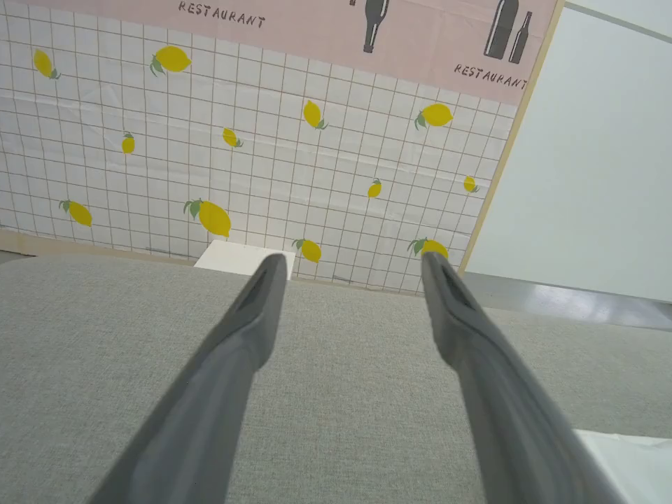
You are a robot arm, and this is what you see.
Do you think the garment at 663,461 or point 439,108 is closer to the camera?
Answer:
The garment at 663,461
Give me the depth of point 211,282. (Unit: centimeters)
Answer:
Approx. 37.8 centimeters
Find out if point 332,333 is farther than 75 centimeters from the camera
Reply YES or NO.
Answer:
NO
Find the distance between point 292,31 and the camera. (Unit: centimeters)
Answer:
Approx. 68.6 centimeters
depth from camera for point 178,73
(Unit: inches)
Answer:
Approx. 28.1 inches
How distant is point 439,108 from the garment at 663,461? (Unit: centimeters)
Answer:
Approx. 70.0 centimeters
